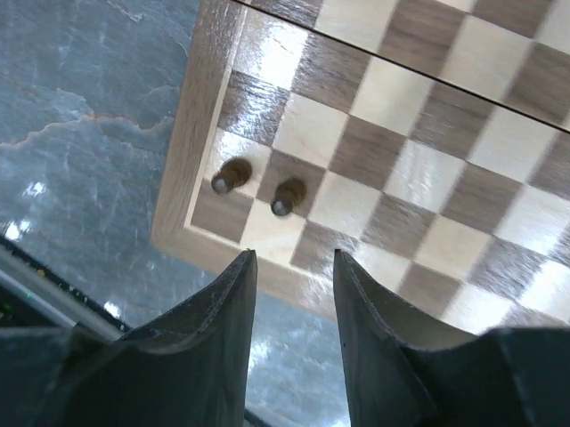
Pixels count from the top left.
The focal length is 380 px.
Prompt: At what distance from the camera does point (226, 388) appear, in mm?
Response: Estimated at 87 millimeters.

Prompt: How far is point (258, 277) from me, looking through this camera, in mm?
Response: Depth: 226 millimeters.

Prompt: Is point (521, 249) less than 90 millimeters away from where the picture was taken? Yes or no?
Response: no

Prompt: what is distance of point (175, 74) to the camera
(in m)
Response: The camera is 0.219 meters from point (175, 74).

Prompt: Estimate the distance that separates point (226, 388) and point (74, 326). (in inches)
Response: Estimated: 10.3 inches.

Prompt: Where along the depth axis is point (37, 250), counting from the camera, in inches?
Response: 11.1 inches from the camera.

